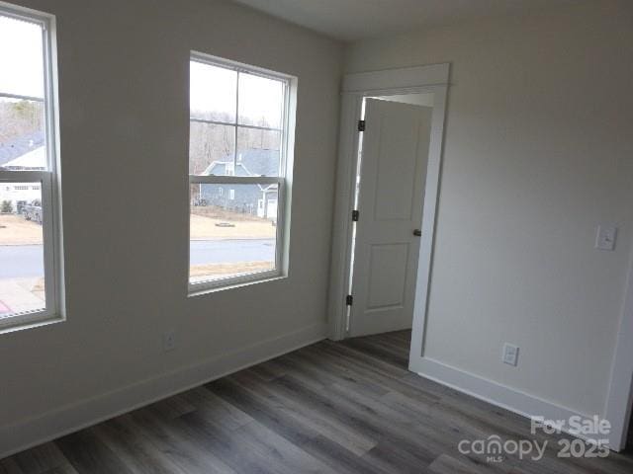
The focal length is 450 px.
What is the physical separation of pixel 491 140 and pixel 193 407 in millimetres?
2429

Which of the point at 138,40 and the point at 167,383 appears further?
the point at 167,383

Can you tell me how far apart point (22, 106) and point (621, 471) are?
134 inches

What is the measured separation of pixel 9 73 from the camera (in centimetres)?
199

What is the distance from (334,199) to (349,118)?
0.66 meters

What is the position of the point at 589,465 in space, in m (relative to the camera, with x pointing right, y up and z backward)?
(1.41, -1.18, -2.32)

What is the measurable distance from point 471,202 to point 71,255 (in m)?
2.34

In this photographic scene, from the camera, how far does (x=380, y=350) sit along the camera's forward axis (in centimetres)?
365

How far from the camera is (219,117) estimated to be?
2.84 meters

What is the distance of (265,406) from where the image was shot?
2699 mm

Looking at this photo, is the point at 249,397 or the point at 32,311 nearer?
the point at 32,311

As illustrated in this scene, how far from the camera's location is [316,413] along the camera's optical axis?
266 centimetres

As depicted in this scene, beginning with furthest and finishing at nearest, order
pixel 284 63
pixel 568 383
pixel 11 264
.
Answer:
pixel 284 63, pixel 568 383, pixel 11 264

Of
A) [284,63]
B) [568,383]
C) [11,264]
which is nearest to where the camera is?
[11,264]

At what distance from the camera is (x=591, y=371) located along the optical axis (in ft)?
8.28

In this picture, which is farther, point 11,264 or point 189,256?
point 189,256

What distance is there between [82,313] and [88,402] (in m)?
0.49

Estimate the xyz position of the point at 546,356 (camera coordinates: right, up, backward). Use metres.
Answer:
(1.37, -0.72, -2.68)

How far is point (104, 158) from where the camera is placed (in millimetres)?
2277

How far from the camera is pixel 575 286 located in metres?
2.55

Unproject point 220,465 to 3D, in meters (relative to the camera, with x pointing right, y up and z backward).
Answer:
(-0.46, -1.09, -2.15)

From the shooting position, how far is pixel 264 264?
335 cm

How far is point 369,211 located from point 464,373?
1431 mm
